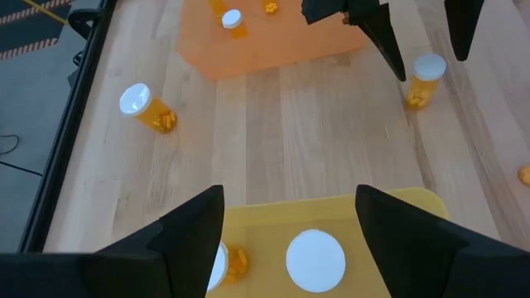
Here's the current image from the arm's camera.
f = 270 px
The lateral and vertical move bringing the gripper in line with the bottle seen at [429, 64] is 13.7 centimetres to the right and 4.7 centimetres up.
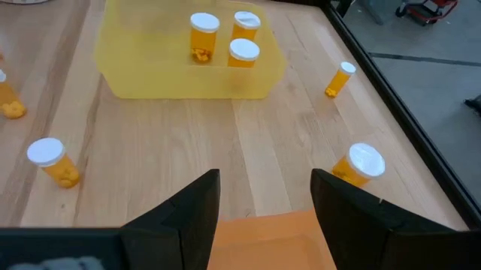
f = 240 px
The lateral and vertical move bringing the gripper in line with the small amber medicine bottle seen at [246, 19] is 0.4 centimetres to the left and 9.7 centimetres up.
